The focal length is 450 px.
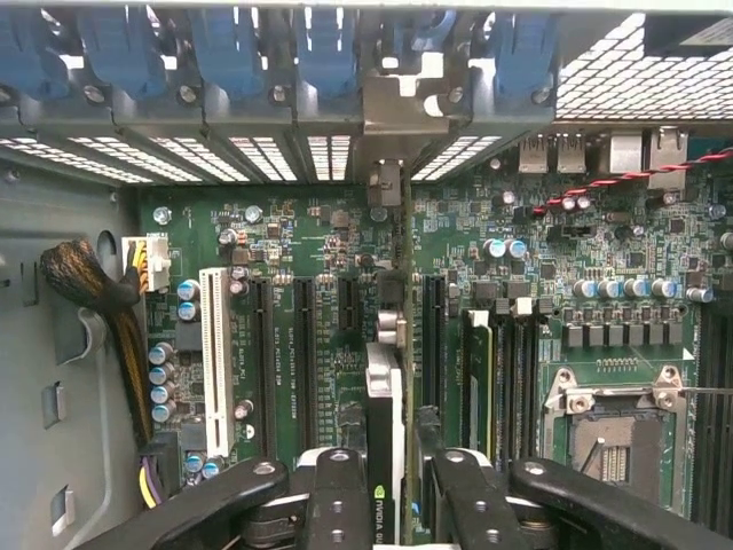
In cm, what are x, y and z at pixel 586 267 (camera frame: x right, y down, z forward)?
(10.9, -0.6, 22.1)

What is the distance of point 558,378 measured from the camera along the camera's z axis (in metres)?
0.224

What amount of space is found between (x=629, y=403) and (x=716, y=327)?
0.059 metres

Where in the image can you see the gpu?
[387, 397]

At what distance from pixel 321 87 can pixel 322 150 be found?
41mm

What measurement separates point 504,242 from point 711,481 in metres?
0.170

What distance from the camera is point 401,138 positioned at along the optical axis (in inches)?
4.39

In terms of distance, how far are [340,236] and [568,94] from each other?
0.110 meters

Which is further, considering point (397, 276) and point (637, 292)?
point (637, 292)

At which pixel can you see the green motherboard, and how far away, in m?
(320, 228), 0.212 m

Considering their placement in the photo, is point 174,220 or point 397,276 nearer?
point 397,276

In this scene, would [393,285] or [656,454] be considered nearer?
[393,285]

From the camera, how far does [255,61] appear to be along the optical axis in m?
0.092

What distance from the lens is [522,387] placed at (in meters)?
0.221

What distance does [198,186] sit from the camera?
0.678 ft

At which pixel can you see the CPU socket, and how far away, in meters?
[612,435], 0.227 meters

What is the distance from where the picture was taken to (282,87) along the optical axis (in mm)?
100

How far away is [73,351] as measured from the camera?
0.165m

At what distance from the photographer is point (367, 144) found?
0.398ft

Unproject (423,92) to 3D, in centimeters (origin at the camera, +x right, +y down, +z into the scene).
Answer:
(1.3, -4.3, 10.3)
